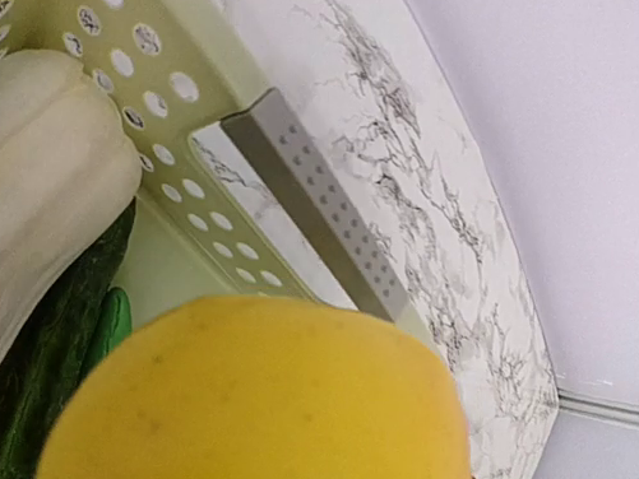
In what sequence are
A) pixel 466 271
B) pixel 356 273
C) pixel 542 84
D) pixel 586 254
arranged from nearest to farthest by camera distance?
pixel 356 273
pixel 542 84
pixel 466 271
pixel 586 254

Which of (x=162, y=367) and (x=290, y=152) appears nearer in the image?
(x=162, y=367)

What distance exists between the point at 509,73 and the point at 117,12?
1.016 feet

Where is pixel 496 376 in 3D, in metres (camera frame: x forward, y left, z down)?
(0.421, -0.191, 0.146)

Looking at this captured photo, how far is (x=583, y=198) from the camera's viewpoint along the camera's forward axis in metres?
0.360

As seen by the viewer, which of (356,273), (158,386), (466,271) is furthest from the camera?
(466,271)

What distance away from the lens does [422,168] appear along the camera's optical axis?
0.292 meters

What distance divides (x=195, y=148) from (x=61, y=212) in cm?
4.0

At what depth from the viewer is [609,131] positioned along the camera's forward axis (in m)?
0.292

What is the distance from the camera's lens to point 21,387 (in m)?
0.101

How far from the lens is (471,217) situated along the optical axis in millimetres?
349

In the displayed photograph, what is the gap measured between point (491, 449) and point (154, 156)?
48.6 centimetres

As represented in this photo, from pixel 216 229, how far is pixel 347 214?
53mm

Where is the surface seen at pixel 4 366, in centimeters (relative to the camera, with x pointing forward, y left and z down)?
(9.9, 9.2, 3.6)

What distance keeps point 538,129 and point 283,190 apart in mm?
310

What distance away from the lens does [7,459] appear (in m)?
0.091

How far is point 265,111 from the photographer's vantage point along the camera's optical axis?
9.6cm

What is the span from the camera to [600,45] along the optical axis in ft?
0.800

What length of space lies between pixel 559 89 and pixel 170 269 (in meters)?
0.310

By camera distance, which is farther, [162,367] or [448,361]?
[448,361]

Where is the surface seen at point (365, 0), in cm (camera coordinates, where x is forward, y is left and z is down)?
(24.5, -2.9, -15.2)

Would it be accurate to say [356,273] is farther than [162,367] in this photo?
Yes

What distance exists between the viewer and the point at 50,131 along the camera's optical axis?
0.291 ft
